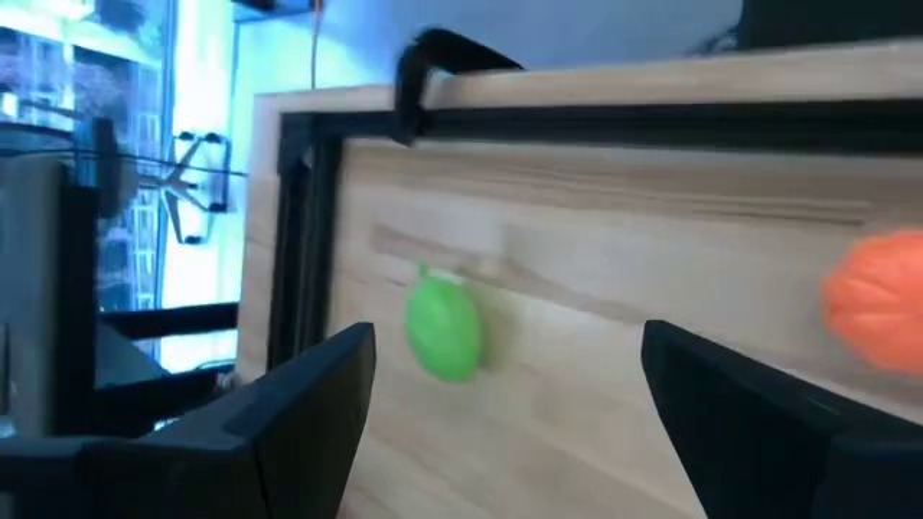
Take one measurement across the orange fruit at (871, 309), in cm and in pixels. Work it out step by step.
Physical size ~ 4.7 cm
Edge pixels: (871, 235), (871, 364)
Apparent size = 364 - 235 = 129 px
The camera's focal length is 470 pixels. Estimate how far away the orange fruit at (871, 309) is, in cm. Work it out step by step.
Depth = focal length * physical size / apparent size = 470 * 4.7 / 129 = 17.1 cm
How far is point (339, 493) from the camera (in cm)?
8.7
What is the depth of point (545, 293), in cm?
29.0
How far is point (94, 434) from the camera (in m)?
0.679
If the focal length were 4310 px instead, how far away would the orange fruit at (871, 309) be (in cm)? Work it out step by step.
Depth = focal length * physical size / apparent size = 4310 * 4.7 / 129 = 157.0 cm
